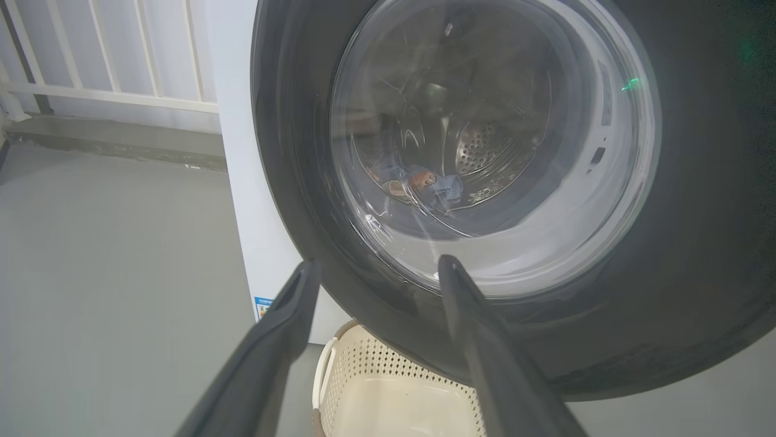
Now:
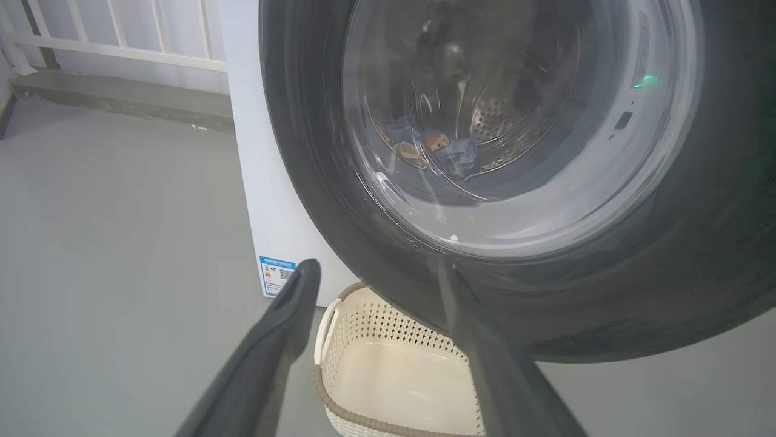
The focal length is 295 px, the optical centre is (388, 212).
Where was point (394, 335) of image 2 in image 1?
[392, 370]
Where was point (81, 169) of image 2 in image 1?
[74, 213]
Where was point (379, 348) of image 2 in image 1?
[378, 383]
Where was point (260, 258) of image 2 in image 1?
[255, 299]
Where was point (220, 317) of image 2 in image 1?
[217, 361]
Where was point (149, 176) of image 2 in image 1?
[143, 218]
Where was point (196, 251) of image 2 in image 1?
[190, 293]
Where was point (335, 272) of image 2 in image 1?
[329, 311]
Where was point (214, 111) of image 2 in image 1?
[206, 151]
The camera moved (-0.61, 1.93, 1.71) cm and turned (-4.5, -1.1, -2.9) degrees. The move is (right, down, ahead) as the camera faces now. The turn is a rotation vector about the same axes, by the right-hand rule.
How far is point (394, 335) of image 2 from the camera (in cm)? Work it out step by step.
Match in image 1: (392, 370)
Lens distortion: small
Corrected for the turn = (392, 370) rotated by (4.5, 1.1, 2.9) degrees = (390, 342)
Shift in y = 342 - 335 = 7 px, too small to triangulate
Depth by eye: about 54.2 cm
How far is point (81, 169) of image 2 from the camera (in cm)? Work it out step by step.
Match in image 1: (74, 213)
Lens distortion: too large to triangulate
Depth by eye: about 77.7 cm
